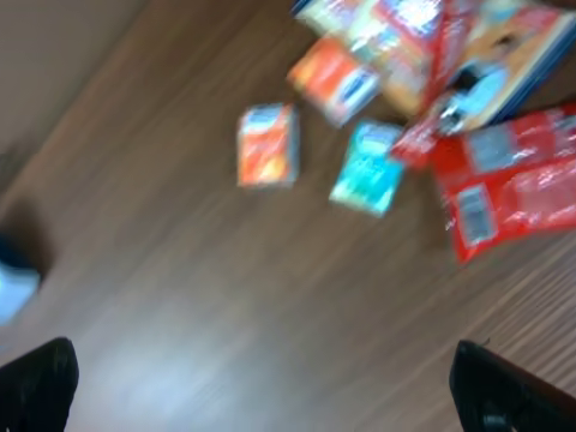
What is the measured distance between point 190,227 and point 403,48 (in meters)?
0.28

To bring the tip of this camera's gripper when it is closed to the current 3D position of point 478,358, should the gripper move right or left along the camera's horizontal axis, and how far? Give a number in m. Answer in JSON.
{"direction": "right", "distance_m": 0.047}

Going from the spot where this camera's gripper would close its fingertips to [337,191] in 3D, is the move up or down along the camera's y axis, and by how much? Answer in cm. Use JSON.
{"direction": "up", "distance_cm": 5.7}

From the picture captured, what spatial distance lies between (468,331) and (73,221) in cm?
46.2

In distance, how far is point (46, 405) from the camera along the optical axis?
80 mm

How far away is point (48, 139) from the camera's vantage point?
1.653 ft

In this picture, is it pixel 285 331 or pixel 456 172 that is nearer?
pixel 456 172

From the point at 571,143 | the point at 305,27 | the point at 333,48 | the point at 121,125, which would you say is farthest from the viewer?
the point at 121,125

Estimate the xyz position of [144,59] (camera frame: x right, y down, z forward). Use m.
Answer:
(-0.179, -0.195, 0.471)

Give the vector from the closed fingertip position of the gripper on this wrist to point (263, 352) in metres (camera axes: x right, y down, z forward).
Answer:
(-0.020, 0.105, 0.305)

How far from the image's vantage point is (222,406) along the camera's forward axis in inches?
15.99

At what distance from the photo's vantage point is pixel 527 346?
0.34 metres

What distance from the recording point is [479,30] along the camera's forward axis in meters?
0.33

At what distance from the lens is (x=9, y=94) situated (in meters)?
0.44

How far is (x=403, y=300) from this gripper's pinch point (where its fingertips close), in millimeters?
298

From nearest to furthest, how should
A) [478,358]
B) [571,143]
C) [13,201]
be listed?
[478,358] → [571,143] → [13,201]

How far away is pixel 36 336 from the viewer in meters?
0.48

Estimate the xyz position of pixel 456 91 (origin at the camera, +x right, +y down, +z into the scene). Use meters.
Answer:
(0.143, -0.106, 0.339)

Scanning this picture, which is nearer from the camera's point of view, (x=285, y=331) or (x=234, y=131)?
(x=285, y=331)

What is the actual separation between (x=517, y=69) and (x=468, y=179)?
0.321 feet

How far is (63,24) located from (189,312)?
358 mm

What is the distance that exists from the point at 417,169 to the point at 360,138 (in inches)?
2.47

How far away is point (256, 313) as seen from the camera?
40.5cm

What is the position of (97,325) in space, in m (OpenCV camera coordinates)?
(-0.231, 0.134, 0.458)

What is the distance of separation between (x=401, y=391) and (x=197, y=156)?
318 mm

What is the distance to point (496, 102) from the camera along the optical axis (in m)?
0.33
